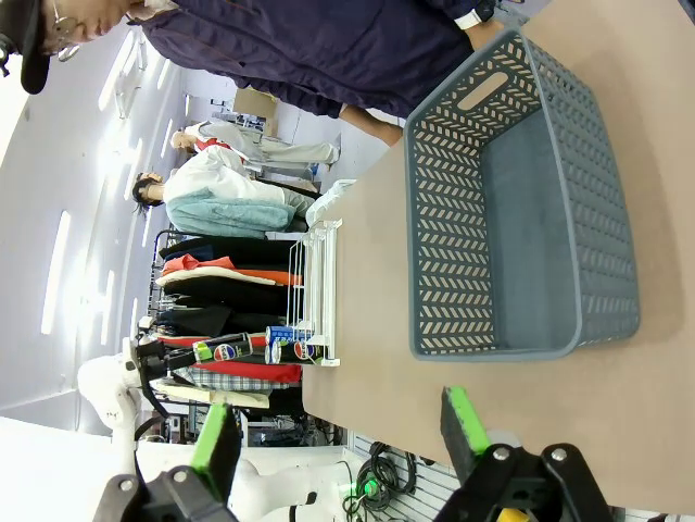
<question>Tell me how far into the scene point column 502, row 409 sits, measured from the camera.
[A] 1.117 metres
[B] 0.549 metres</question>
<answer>B</answer>
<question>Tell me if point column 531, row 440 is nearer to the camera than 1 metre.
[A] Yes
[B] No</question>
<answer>A</answer>
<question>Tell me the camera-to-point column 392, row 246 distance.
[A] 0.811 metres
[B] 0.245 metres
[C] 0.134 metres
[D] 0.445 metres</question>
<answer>A</answer>
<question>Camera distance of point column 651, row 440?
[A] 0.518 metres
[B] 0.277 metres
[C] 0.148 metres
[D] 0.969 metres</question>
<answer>B</answer>
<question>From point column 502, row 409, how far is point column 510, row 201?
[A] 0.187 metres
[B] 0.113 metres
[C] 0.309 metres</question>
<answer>C</answer>
